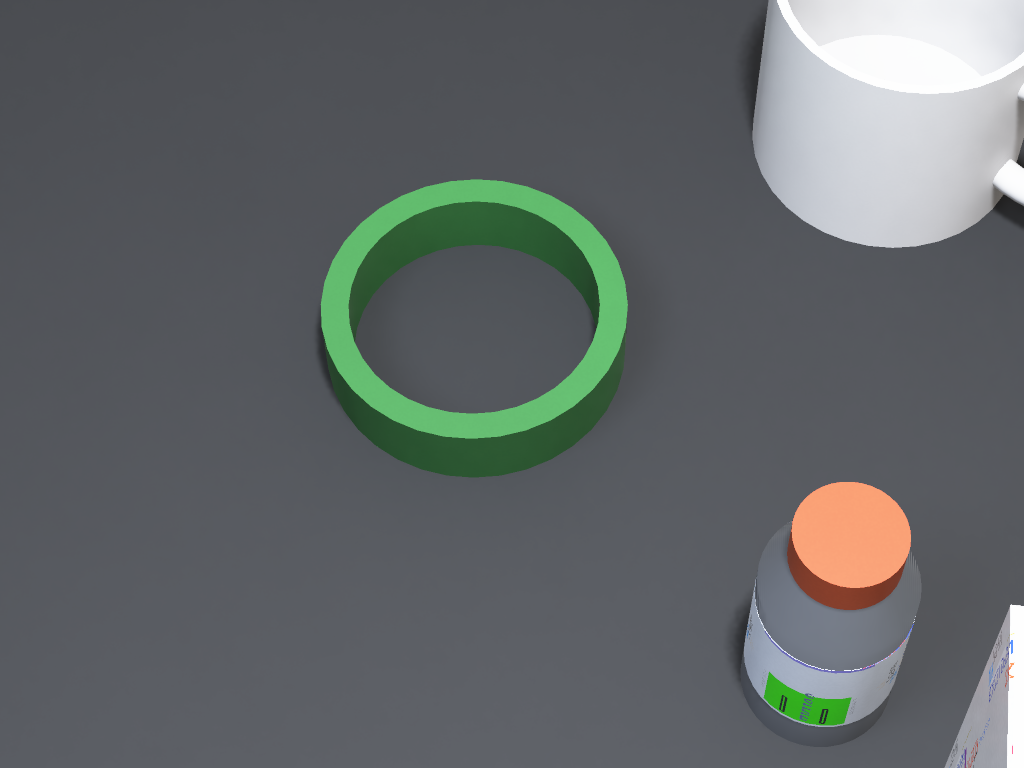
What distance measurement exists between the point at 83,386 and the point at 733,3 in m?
0.256

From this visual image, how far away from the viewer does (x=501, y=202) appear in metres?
0.713

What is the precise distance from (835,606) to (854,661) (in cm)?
2.1

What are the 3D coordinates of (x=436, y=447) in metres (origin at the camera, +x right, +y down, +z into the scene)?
(-0.022, 0.019, 0.678)

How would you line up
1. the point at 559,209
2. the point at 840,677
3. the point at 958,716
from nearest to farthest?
the point at 840,677
the point at 958,716
the point at 559,209

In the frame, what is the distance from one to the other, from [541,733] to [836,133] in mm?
200

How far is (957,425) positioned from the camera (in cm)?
69.8

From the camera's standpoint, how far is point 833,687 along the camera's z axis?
609mm

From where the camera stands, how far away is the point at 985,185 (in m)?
0.717

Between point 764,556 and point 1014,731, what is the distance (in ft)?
0.687

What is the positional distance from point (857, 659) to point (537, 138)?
0.236 meters

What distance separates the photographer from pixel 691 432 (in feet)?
2.290

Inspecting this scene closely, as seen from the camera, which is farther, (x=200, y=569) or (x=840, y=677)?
(x=200, y=569)

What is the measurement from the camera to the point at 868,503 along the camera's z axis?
0.584m

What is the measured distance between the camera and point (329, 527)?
26.90 inches

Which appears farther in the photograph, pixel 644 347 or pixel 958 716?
pixel 644 347

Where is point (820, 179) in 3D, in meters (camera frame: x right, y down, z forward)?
(0.096, -0.064, 0.714)

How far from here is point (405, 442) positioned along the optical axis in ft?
2.238

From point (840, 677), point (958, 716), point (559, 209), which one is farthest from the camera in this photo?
point (559, 209)

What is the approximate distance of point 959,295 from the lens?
0.722 m

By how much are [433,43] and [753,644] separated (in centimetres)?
25.7

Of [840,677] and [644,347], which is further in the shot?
[644,347]

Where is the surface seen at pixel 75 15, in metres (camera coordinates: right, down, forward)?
(-0.149, -0.126, 0.784)
